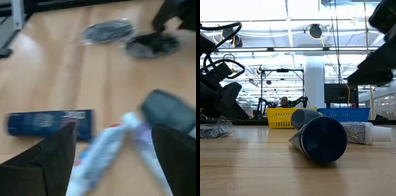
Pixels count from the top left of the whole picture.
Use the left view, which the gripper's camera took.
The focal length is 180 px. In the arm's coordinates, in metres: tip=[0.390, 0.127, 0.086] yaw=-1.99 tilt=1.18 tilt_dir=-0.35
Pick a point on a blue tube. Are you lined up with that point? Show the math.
Blue tube: at (49, 123)
Spot straight below the gripper: (123, 185)
Error right in the picture ≈ -0.079 m
Error up in the picture ≈ 0.068 m
Picture right, in the arm's axes = (cos(yaw), sin(yaw)) = (cos(-1.99), sin(-1.99)) = (-0.407, -0.913)
Picture up, in the arm's axes = (-sin(yaw), cos(yaw)) = (0.913, -0.407)
Move = error right * picture right + error up * picture up = -0.079 * (-0.407, -0.913) + 0.068 * (0.913, -0.407) = (0.094, 0.044) m
Target = tip + move = (0.390, 0.127) + (0.094, 0.044) = (0.484, 0.171) m
Length of the move = sqrt(0.094^2 + 0.044^2) = 0.104 m
Lined up (within 0.02 m)? 0.104 >= 0.02, so no
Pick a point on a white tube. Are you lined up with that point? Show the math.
White tube: at (106, 146)
Spot straight below the gripper: (123, 185)
Error right in the picture ≈ -0.013 m
Error up in the picture ≈ 0.037 m
Picture right, in the arm's axes = (cos(yaw), sin(yaw)) = (cos(-1.99), sin(-1.99)) = (-0.407, -0.913)
Picture up, in the arm's axes = (-sin(yaw), cos(yaw)) = (0.913, -0.407)
Move = error right * picture right + error up * picture up = -0.013 * (-0.407, -0.913) + 0.037 * (0.913, -0.407) = (0.039, -0.003) m
Target = tip + move = (0.390, 0.127) + (0.039, -0.003) = (0.429, 0.124) m
Length of the move = sqrt(0.039^2 + (-0.003)^2) = 0.039 m
Lined up (within 0.02 m)? 0.039 >= 0.02, so no
